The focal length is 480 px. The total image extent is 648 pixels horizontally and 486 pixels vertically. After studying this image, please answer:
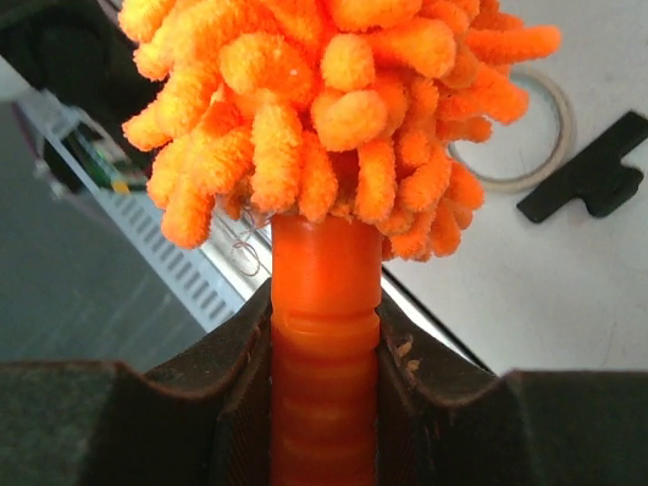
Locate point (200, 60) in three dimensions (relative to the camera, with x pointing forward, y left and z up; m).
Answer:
(0.086, 0.022, 0.033)

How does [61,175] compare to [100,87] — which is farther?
[61,175]

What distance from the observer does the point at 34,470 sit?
0.031 m

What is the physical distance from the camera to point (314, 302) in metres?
0.105

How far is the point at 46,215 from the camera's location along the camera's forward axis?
0.431m

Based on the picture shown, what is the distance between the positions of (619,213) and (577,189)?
0.106 feet

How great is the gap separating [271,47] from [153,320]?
349 millimetres

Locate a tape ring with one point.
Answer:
(530, 145)

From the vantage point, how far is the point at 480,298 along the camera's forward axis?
0.333 metres

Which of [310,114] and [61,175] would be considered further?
[61,175]

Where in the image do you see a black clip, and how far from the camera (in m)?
(590, 167), 0.317 m

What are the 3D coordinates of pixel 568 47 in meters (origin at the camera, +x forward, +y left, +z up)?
(0.338, -0.175, 0.140)

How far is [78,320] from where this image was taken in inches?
16.11

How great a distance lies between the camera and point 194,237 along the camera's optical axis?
0.292 feet

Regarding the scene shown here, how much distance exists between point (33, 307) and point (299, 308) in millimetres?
402

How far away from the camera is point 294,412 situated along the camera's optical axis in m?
0.105

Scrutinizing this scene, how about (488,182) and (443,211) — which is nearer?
(443,211)

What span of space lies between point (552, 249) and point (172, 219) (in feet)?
0.979

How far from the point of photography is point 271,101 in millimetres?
88
